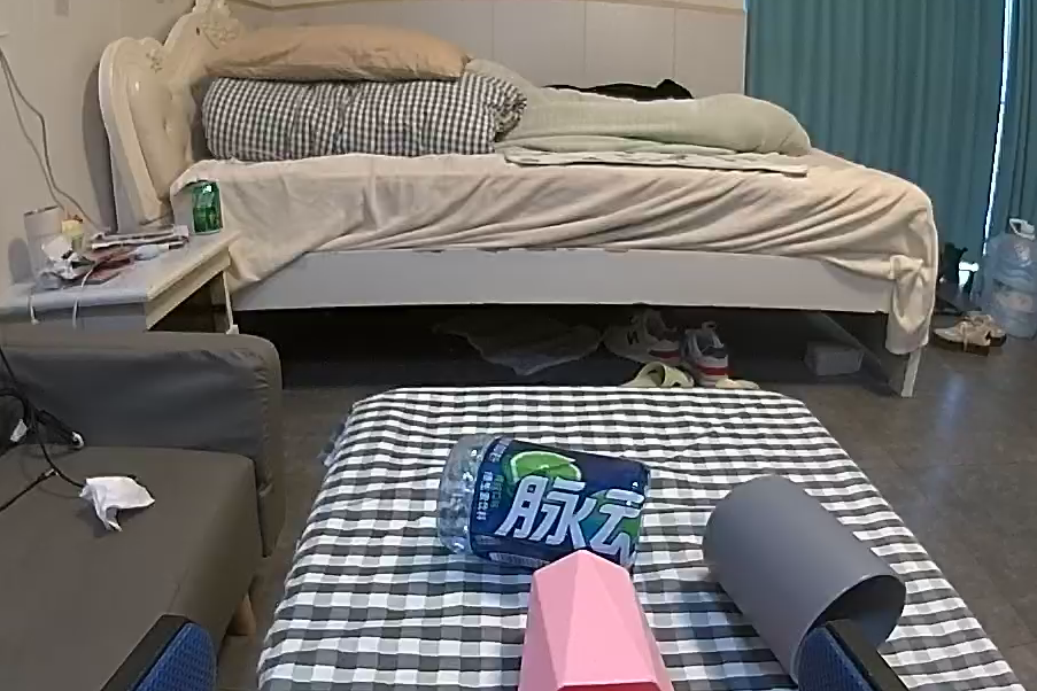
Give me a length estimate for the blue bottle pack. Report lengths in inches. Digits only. 4.3
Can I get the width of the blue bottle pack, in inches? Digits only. 2.6
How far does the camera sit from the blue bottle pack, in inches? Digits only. 14.5
